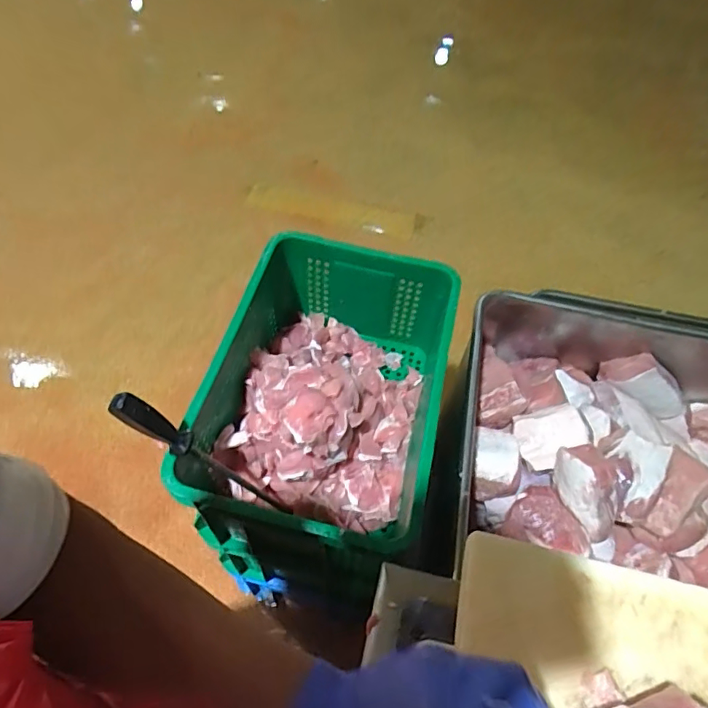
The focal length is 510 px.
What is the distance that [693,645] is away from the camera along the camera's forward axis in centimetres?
38.2

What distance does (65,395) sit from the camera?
174.9 cm

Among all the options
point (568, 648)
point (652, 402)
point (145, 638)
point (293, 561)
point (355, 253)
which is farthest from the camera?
point (652, 402)

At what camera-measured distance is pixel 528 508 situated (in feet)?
2.907

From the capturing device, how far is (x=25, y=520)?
0.288 meters

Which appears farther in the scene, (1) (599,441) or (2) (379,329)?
(2) (379,329)

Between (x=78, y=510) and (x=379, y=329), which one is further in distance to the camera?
(x=379, y=329)

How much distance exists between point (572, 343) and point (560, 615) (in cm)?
85.1

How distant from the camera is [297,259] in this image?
1.000m

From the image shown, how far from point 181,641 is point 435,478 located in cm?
94.8

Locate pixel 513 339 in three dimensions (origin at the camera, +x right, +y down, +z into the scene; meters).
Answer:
(0.359, -0.034, 1.148)

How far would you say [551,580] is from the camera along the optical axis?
0.397 m

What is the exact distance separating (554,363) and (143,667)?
99.4cm

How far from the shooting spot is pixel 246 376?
3.026 ft

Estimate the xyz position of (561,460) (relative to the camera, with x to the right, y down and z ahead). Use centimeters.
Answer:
(36.3, 18.7, 89.1)

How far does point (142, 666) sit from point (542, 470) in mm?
802

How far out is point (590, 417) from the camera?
100.3cm

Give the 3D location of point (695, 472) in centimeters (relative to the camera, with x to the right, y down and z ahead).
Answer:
(61.4, 21.3, 91.7)

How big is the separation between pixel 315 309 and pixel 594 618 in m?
0.843

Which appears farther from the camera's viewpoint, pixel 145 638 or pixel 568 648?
pixel 568 648

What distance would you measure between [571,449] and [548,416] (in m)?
0.078

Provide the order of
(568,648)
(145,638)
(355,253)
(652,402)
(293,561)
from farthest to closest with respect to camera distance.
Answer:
(652,402), (355,253), (293,561), (568,648), (145,638)

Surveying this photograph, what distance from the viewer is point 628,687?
361 millimetres
